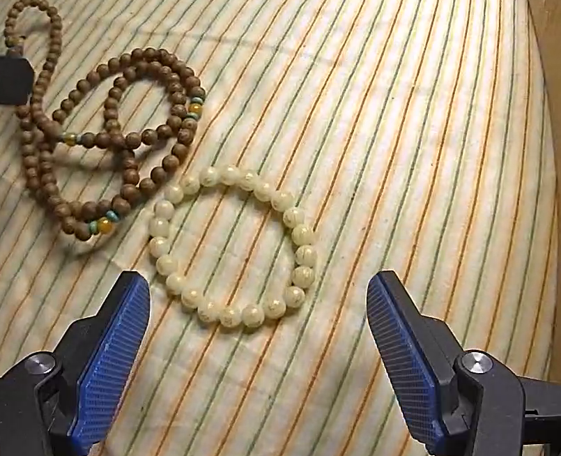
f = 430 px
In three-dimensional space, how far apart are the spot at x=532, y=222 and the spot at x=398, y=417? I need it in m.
0.091

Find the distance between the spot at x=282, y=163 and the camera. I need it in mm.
165

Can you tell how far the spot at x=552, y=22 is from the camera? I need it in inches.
6.0

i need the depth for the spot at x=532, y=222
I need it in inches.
6.0

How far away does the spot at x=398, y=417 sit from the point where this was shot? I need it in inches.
5.2

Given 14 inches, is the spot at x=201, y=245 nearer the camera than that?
yes

